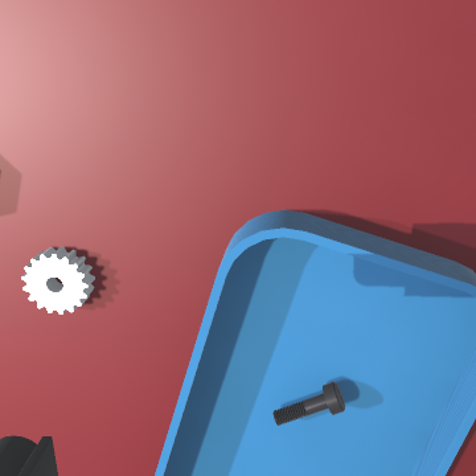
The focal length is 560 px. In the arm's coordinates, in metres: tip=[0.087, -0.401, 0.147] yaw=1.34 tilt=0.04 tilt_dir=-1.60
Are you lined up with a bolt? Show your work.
Bolt: at (312, 405)
Going straight down, the gripper lands at: (294, 259)
Error right in the image ≈ 0.010 m
Error up in the image ≈ -0.073 m
Image right, in the arm's axes = (cos(yaw), sin(yaw)) = (cos(1.34), sin(1.34)) = (0.229, 0.973)
Image up, in the arm's axes = (-sin(yaw), cos(yaw)) = (-0.973, 0.229)
Move = error right × image right + error up × image up = 0.010 × (0.229, 0.973) + (-0.073) × (-0.973, 0.229) = (0.073, -0.007) m
New position = tip + move = (0.087, -0.401) + (0.073, -0.007) = (0.160, -0.408) m
Distance to move = √(0.073² + (-0.007)²) = 0.073 m
Lined up (within 0.02 m)? 0.073 ≥ 0.02, so no
